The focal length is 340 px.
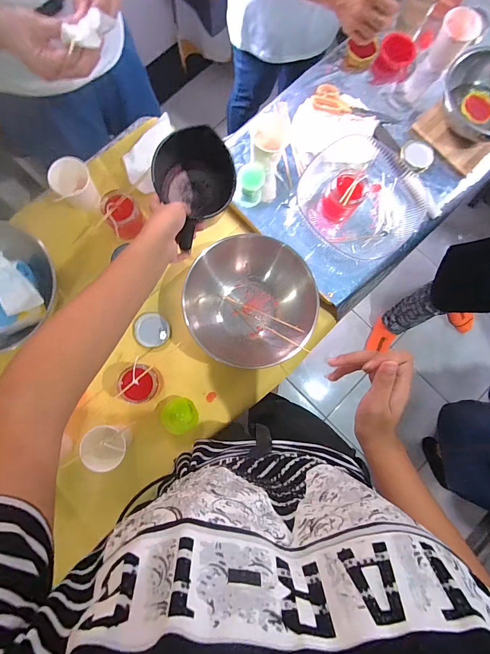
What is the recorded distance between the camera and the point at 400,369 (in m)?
0.356

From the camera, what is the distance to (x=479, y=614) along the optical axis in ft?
0.607

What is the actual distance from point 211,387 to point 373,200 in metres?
0.512

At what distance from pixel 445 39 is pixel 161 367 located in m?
0.874

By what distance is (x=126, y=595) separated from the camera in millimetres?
181

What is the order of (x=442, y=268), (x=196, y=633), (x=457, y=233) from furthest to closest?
(x=457, y=233) → (x=442, y=268) → (x=196, y=633)

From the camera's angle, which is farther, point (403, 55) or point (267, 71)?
point (267, 71)

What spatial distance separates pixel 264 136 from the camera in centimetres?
66.5

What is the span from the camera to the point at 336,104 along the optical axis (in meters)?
0.717

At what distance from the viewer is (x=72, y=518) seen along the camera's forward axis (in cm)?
61.0

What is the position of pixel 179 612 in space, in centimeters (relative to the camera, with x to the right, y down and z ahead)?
(-3.3, 14.2, 17.0)

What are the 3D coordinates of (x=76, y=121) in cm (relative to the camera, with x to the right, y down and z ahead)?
(-36.3, -44.2, 73.7)

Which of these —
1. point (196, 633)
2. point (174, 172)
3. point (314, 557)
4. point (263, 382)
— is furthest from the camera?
point (263, 382)

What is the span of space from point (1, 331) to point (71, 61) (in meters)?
0.445

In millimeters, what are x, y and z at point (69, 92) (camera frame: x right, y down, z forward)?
(-339, -453, 661)

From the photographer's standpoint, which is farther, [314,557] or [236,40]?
[236,40]

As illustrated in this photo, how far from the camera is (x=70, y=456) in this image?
24.93 inches

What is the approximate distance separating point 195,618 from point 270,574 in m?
0.051

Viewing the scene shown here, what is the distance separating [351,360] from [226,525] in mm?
225

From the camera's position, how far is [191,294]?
0.638 meters

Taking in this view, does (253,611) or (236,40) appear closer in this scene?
(253,611)

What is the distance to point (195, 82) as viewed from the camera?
138.0 cm

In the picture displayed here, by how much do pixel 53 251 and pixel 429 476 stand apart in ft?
4.732
